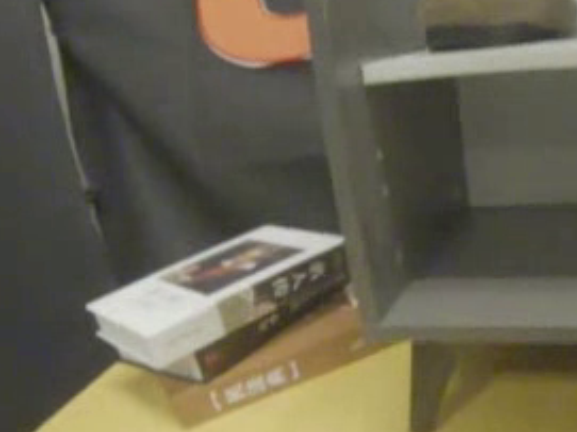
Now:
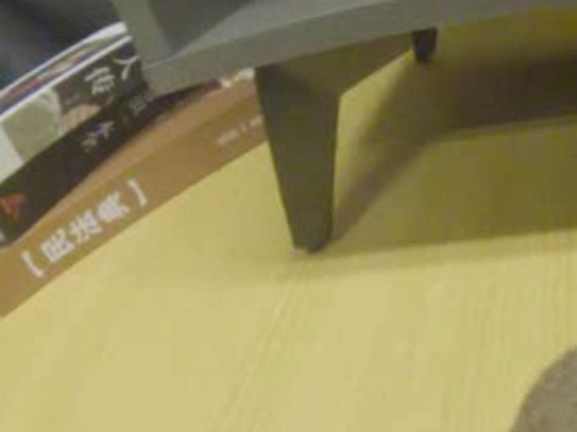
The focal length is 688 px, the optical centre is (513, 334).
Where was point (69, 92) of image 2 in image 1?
[260, 291]
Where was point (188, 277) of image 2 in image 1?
out of view
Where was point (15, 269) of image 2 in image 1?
[203, 402]
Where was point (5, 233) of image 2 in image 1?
[203, 376]
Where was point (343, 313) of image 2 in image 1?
out of view
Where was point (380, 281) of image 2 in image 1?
out of view
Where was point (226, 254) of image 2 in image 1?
[363, 426]
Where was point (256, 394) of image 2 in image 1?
out of view
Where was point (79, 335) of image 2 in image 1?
out of view
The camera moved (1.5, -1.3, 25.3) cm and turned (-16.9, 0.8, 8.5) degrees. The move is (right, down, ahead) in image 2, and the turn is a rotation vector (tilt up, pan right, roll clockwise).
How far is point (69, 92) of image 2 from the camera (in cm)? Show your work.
Same point in image 1: (260, 291)
Lens distortion: too large to triangulate
Depth ≈ 34.9 cm
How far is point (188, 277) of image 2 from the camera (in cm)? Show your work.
Same point in image 1: out of view, so can't triangulate
Depth ≈ 33.8 cm
